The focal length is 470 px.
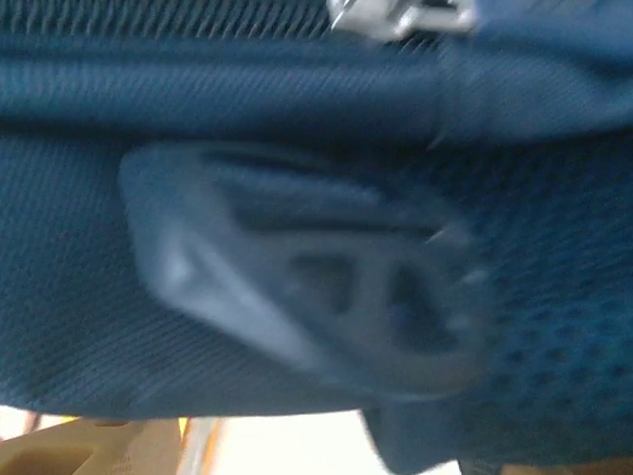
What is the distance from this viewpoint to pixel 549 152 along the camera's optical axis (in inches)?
2.75

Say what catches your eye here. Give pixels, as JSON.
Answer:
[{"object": "dark strap buckle", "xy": [334, 287]}, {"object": "backpack", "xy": [80, 262]}]

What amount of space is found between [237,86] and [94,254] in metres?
0.029

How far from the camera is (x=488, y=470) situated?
7.8cm

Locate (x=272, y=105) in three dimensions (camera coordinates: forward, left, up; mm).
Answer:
(64, 6, 18)

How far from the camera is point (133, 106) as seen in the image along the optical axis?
2.46 inches

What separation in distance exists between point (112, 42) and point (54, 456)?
6.1 cm

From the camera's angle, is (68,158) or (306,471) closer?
(68,158)

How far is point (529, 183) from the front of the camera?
0.068 m

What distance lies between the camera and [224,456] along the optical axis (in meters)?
0.236

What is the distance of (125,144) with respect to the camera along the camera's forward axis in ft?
0.214

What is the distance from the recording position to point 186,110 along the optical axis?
0.207 feet

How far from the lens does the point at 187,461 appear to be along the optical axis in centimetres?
24.4

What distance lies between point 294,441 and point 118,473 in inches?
6.18

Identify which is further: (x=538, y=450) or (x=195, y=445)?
(x=195, y=445)

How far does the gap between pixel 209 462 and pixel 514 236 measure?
22.8 cm

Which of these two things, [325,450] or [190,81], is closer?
[190,81]

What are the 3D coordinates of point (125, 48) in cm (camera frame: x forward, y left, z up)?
(6.2, 2.5, 2.4)
